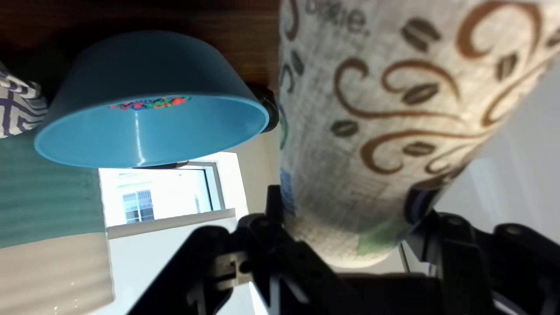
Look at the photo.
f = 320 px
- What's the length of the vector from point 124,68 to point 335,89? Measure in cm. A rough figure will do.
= 17
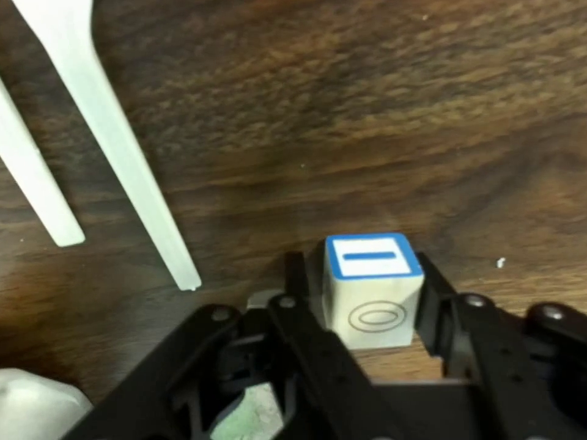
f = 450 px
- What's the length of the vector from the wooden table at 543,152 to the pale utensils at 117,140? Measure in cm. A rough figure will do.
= 14
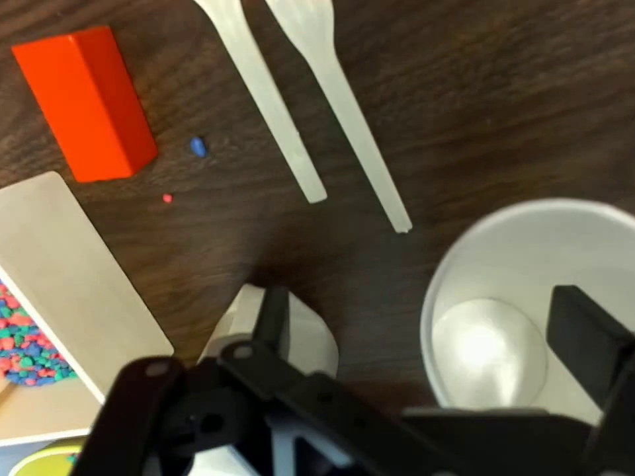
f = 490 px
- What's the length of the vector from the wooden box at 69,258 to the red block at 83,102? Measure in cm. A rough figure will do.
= 9
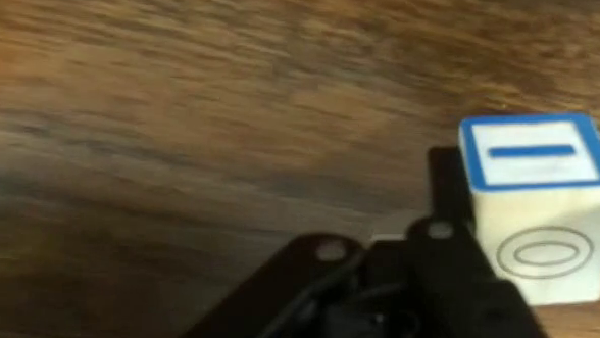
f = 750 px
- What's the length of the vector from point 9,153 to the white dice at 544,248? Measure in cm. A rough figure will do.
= 13
